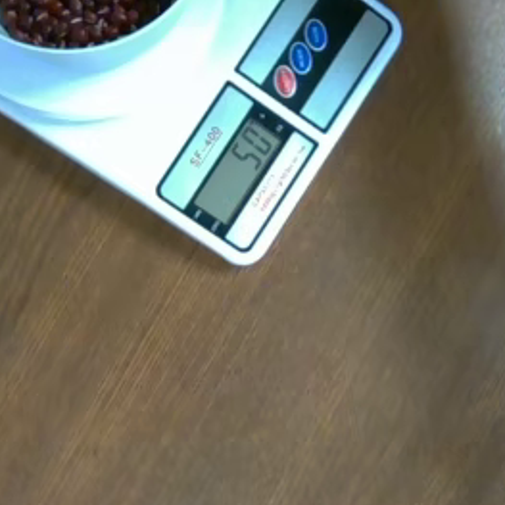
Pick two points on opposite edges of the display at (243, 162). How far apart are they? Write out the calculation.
Real size ≈ 5.1 cm
Edge pixels: (209, 214), (266, 129)
Apparent size = sqrt((266 - 209)^2 + (214 - 129)^2) = 102 px
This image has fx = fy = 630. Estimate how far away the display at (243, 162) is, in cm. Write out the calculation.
Distance from the camera = focal length * real size / apparent size = 630 * 5.1 / 102 = 31.5 cm
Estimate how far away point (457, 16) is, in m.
0.336
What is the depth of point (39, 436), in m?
0.322
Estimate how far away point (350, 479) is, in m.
0.322
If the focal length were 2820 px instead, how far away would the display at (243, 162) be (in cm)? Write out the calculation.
Distance from the camera = focal length * real size / apparent size = 2820 * 5.1 / 102 = 141.0 cm
